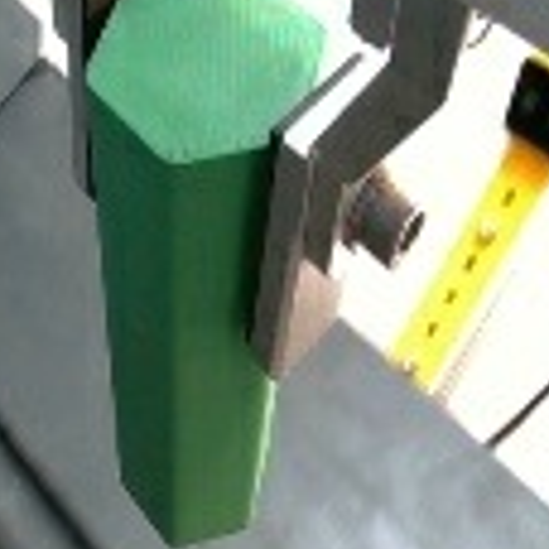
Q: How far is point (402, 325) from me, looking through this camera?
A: 22.6 inches
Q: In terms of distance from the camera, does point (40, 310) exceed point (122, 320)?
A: yes
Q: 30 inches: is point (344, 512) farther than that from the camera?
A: no
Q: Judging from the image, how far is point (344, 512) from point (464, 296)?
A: 6.9 inches
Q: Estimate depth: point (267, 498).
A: 14.8 inches
